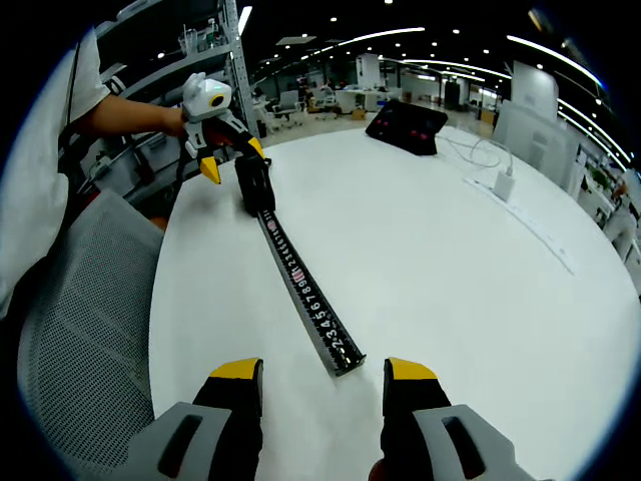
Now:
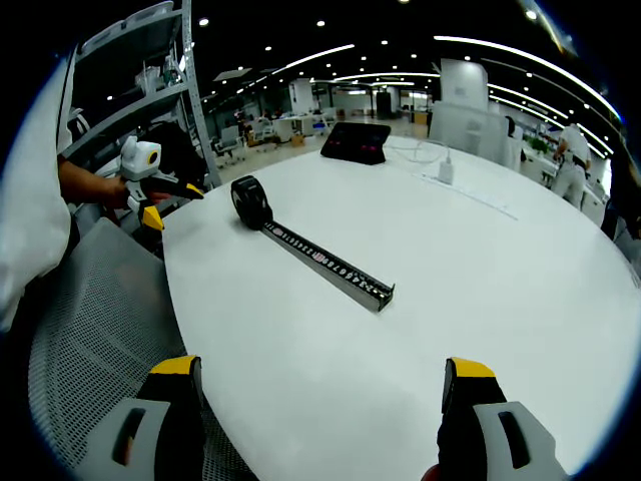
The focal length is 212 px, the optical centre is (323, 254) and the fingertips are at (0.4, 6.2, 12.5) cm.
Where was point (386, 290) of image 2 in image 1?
[355, 354]
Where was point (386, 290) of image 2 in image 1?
[355, 354]
